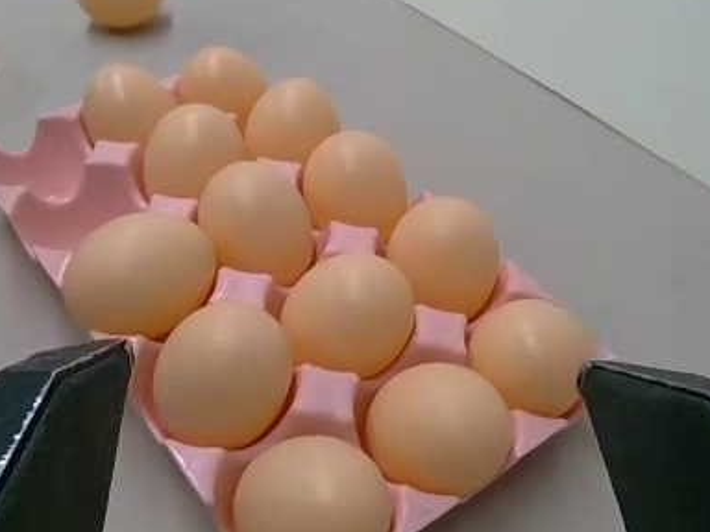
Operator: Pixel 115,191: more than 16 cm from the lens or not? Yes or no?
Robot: yes
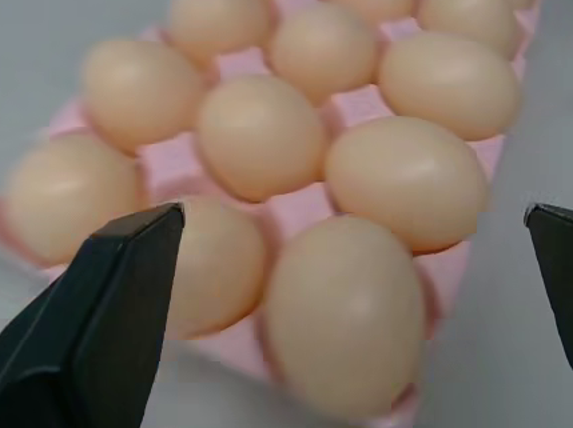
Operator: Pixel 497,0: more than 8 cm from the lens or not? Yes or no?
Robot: yes
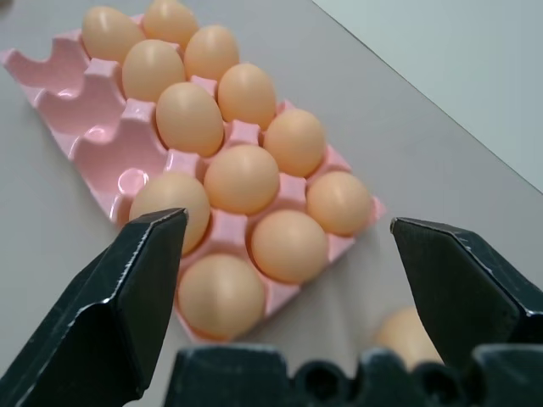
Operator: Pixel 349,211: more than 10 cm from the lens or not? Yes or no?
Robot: yes
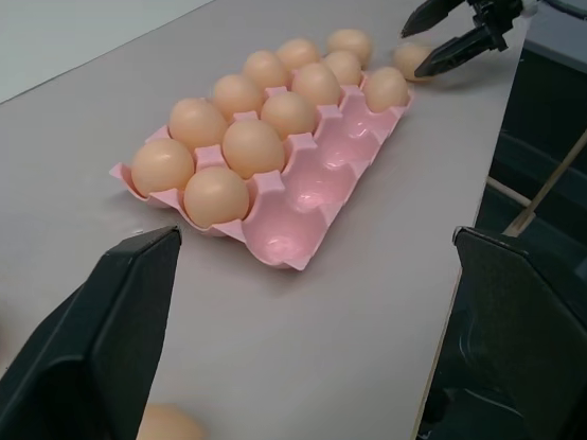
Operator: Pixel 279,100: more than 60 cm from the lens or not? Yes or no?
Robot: no
